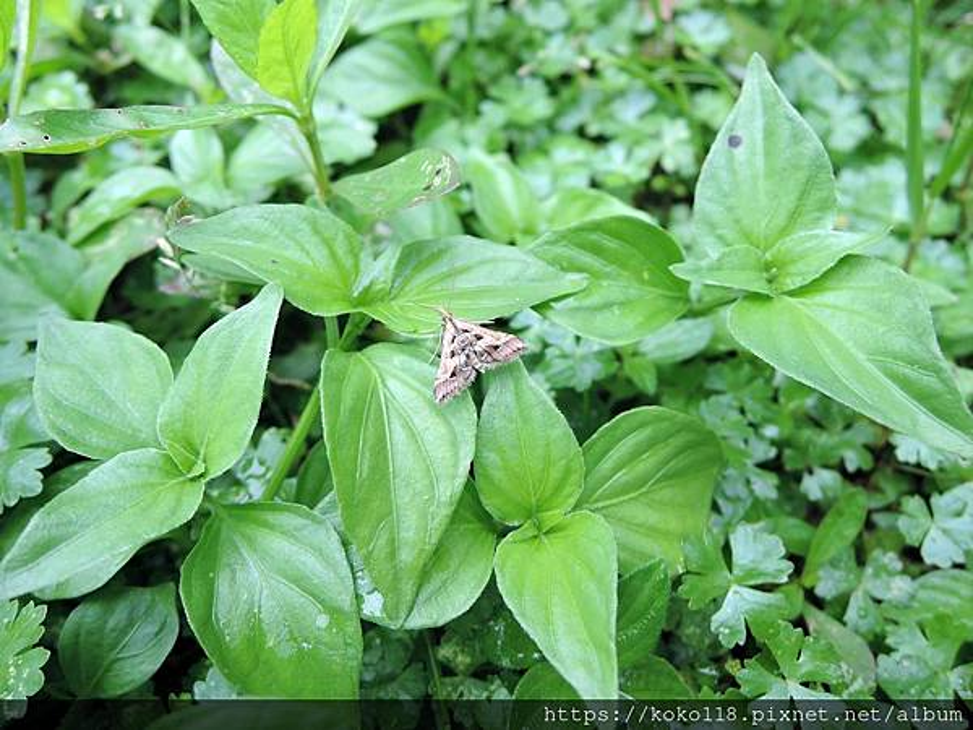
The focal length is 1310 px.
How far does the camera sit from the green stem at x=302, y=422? The camera is 8.0 inches from the green stem at x=302, y=422.
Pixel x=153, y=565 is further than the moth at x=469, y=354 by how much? Looks like 1.3 inches.
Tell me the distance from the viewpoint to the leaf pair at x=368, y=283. Roughly 7.8 inches.
